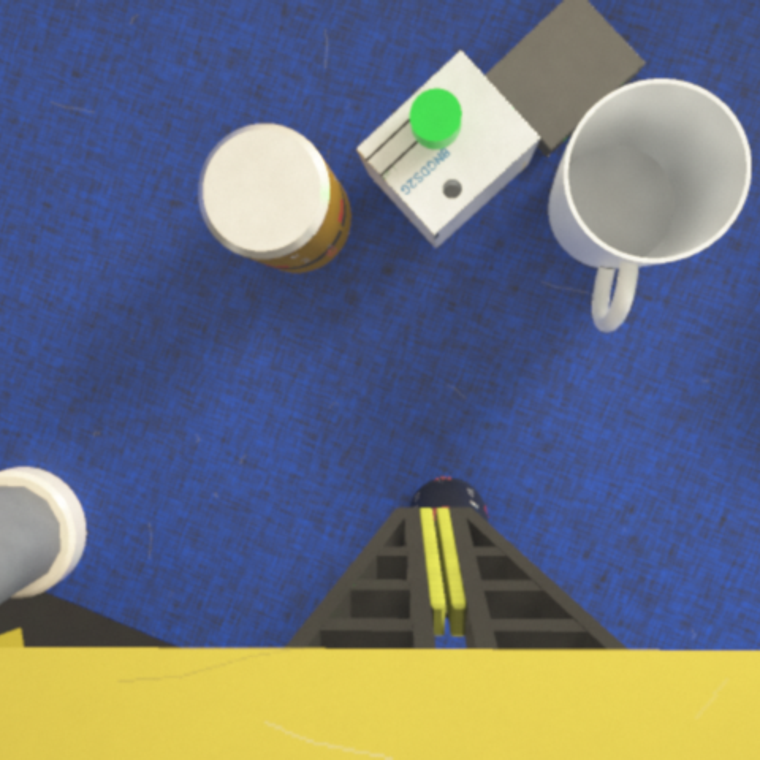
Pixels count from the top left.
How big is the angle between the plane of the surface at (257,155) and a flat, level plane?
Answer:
About 0°.
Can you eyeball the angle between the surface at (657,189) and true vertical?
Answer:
About 90°.
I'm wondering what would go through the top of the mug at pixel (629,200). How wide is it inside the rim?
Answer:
About 8.9 centimeters.
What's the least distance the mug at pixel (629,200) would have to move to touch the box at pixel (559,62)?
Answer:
About 1.1 centimeters.
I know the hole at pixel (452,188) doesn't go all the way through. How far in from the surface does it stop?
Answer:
About 1.9 centimeters.
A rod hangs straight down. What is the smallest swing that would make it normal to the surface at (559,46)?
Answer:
About 0°.
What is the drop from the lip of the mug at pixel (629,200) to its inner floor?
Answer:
About 11.1 centimeters.
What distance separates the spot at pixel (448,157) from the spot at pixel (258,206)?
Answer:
About 11.4 centimeters.
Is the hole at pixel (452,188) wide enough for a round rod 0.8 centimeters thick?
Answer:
Yes.
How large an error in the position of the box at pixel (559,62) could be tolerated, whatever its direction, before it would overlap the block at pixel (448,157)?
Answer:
About 1.2 centimeters.
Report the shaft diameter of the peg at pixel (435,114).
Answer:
About 2.9 centimeters.
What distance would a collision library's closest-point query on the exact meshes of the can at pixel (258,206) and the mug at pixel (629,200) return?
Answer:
About 12.5 centimeters.
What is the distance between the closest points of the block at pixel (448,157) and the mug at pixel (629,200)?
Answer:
About 1.6 centimeters.
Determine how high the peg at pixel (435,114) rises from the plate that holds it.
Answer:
About 2.0 centimeters.
